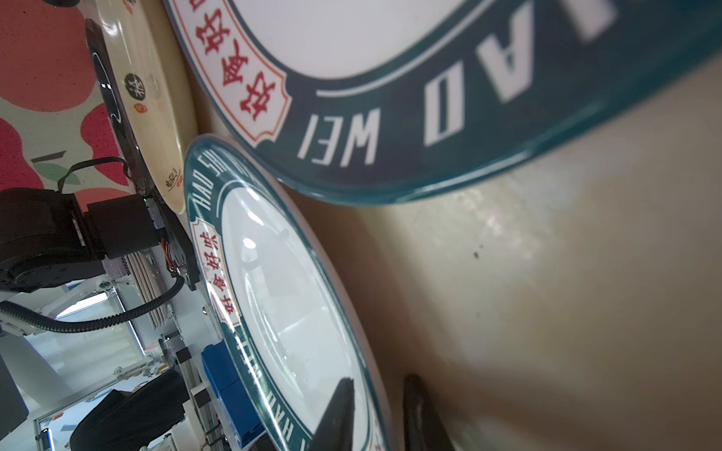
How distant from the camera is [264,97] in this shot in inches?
3.49

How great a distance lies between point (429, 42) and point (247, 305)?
18.1 cm

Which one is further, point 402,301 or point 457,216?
point 402,301

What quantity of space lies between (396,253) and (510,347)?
0.115 feet

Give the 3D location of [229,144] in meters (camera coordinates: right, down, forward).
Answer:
(-0.045, -0.026, 0.105)

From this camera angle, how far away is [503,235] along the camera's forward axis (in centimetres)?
5.7

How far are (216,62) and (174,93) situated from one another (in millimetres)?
62

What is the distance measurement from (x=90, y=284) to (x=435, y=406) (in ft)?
1.293

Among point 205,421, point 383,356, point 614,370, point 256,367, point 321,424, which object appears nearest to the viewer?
point 614,370

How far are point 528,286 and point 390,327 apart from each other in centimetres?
4.9

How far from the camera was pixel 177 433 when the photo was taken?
2.808ft

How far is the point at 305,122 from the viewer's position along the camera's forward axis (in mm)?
77

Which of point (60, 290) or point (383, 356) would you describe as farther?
point (60, 290)

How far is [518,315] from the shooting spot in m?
0.059

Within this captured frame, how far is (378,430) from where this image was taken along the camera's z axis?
7.9 cm

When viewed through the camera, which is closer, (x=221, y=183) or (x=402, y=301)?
(x=402, y=301)

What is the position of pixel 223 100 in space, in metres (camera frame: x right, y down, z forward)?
(-0.045, -0.038, 0.098)

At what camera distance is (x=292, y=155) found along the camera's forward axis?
0.255 ft

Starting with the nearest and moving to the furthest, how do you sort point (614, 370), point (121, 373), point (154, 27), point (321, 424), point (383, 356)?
point (614, 370), point (321, 424), point (383, 356), point (154, 27), point (121, 373)

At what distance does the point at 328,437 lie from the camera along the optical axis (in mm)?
68

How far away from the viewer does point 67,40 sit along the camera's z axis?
47.5 cm

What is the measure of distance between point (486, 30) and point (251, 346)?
0.213 m

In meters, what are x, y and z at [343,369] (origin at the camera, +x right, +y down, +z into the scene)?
(-0.006, 0.053, 0.115)
